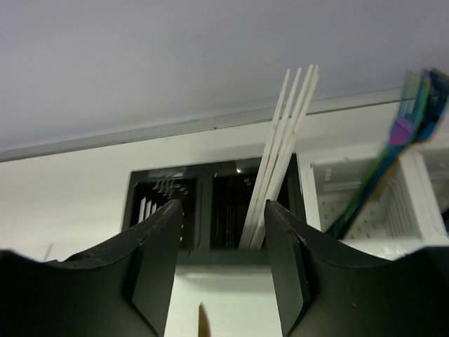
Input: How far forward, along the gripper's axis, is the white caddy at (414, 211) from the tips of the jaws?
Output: I'd say 37 millimetres.
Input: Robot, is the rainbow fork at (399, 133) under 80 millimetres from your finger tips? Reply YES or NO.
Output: NO
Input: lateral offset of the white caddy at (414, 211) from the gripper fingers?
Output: Maybe 155 millimetres right.
